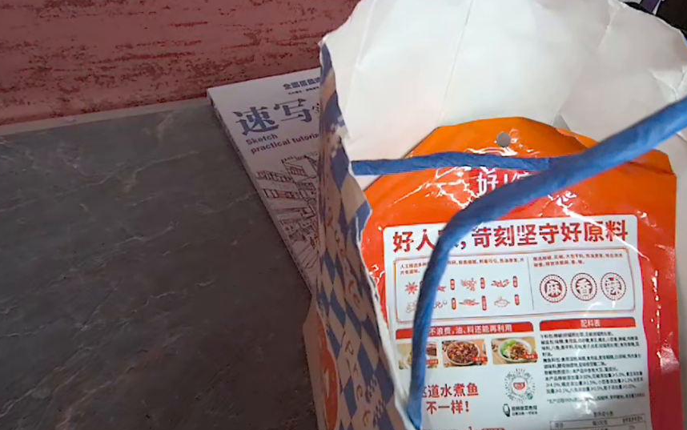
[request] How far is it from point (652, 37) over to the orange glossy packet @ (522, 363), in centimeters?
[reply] 17.9 cm.
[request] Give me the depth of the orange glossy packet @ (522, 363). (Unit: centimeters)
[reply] 29.6 cm.
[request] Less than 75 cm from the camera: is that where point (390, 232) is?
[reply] Yes.
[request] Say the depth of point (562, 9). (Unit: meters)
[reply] 0.260 m.
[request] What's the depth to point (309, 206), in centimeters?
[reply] 49.8 cm.
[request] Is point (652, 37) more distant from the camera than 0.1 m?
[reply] Yes.
